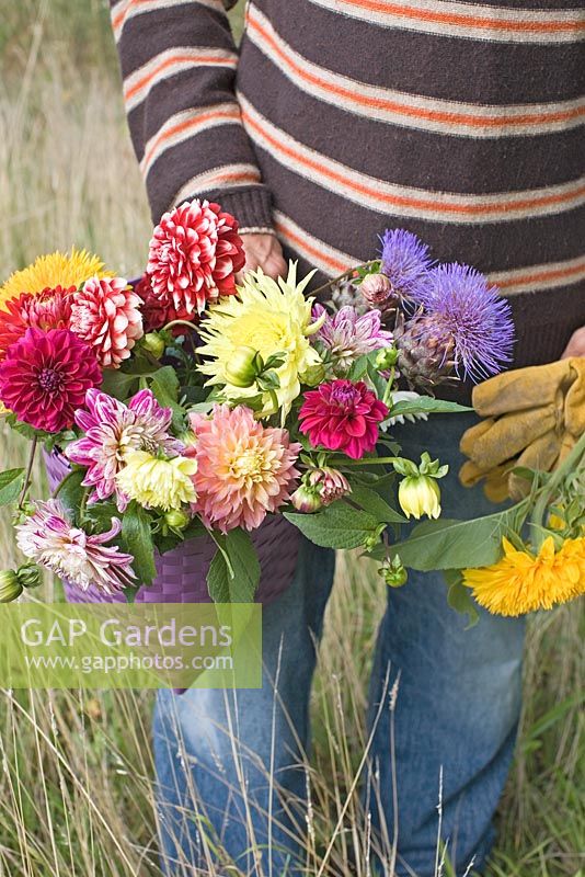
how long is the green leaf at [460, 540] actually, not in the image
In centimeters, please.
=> 15
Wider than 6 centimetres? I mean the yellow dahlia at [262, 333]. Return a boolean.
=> true
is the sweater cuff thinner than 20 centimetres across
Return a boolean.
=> true
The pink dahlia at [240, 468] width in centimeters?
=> 11
